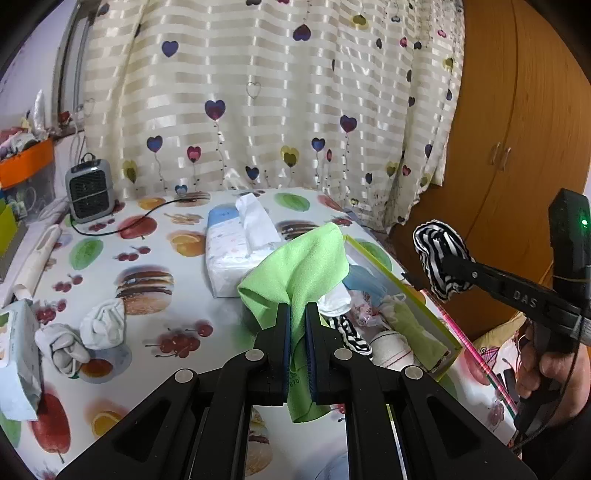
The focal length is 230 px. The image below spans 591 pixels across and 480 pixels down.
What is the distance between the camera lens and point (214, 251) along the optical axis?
0.893 feet

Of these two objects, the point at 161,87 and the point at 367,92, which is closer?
the point at 161,87

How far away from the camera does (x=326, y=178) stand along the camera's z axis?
0.806 metres

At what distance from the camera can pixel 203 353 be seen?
8.65 inches

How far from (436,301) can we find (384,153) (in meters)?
0.704

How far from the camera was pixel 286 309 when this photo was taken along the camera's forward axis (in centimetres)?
10.9

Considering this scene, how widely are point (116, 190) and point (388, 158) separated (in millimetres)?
1003

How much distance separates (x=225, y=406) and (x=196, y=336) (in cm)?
21.3

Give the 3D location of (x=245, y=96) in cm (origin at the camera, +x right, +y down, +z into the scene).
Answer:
(-13.5, -42.9, 51.5)

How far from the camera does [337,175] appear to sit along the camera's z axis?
0.833 m

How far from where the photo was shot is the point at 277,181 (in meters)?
0.740

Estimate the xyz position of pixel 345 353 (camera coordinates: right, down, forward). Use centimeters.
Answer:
(1.9, 3.8, 7.7)

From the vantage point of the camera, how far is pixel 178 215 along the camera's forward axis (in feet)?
1.429

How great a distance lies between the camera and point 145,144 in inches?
18.22

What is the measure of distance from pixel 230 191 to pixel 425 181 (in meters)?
0.828

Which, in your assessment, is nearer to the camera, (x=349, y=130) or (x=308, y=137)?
(x=308, y=137)

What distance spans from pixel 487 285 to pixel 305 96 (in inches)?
26.46

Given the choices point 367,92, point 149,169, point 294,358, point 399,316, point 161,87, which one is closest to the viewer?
point 294,358

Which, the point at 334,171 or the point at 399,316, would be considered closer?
the point at 399,316

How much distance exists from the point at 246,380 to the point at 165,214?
1.536ft

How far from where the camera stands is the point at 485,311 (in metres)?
0.705

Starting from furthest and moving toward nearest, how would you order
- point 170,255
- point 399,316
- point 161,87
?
point 161,87
point 170,255
point 399,316

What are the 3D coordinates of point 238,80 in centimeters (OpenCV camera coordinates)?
(-15.3, -46.5, 48.1)
